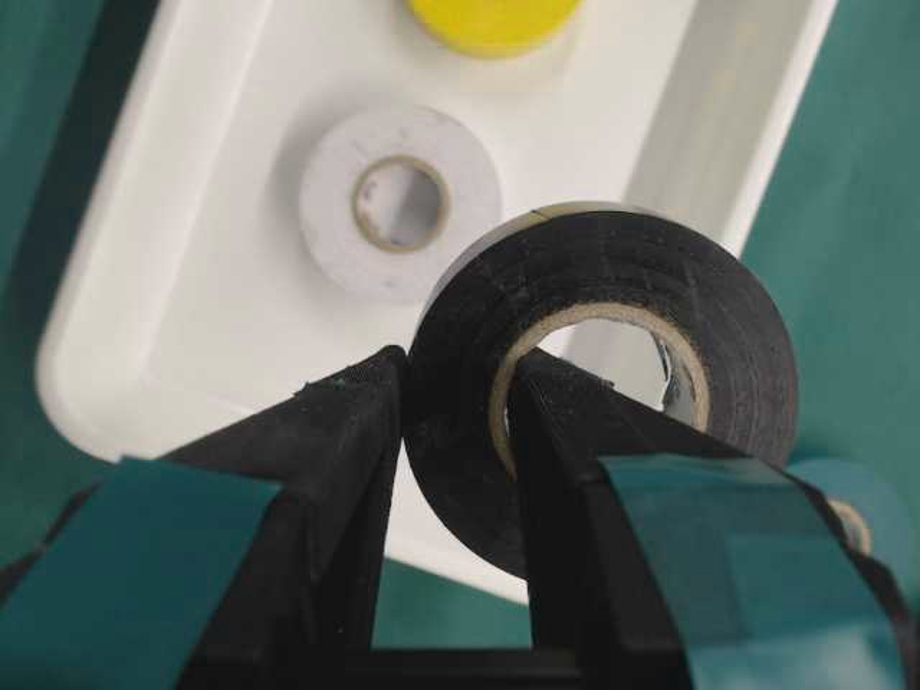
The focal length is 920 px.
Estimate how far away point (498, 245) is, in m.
0.14
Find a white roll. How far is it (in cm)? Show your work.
Pixel: (400, 190)
Endpoints: (323, 269), (462, 126)
Apparent size = sqrt((462 - 323)^2 + (269 - 126)^2) = 199 px
Physical size ≈ 7.4 cm
Depth = focal length * physical size / apparent size = 920 * 7.4 / 199 = 34.2 cm
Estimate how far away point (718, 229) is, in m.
0.33
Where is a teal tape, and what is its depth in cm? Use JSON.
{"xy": [112, 610], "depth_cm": 7.4}
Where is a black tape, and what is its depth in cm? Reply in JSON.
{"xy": [525, 273], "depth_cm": 14.6}
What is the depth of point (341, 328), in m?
0.36
